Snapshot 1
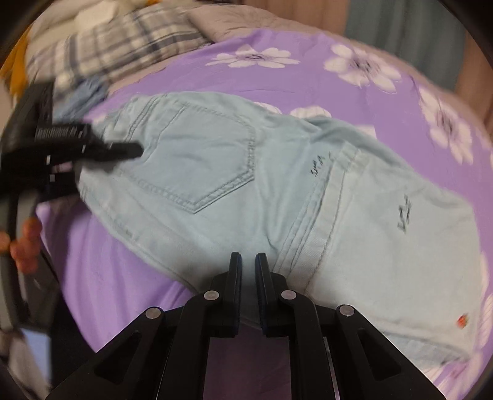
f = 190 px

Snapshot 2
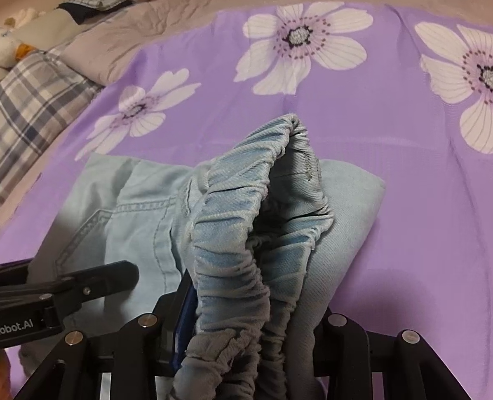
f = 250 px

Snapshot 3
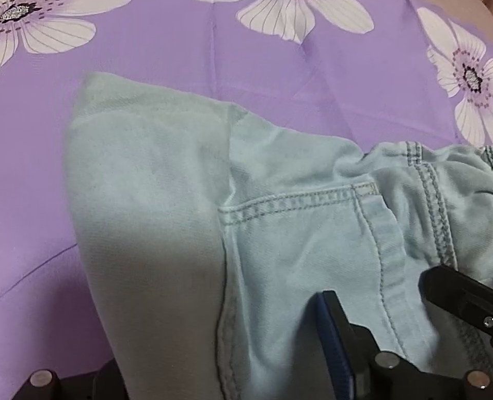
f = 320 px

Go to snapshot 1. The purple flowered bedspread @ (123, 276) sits 10.3 centimeters from the camera.
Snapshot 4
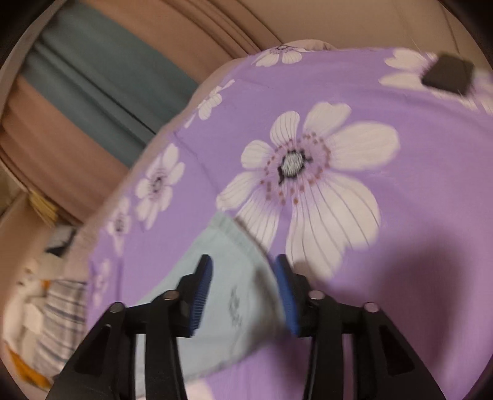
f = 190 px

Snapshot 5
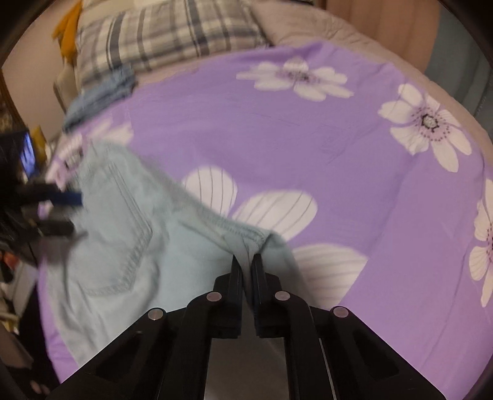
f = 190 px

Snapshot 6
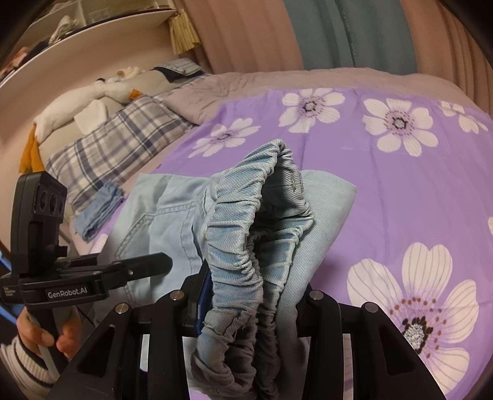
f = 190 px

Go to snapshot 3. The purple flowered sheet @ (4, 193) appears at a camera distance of 13.0 centimeters.
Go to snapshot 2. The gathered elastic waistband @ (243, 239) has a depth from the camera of 7.0 centimeters.
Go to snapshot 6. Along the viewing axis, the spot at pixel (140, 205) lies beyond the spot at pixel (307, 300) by 10.2 centimeters.
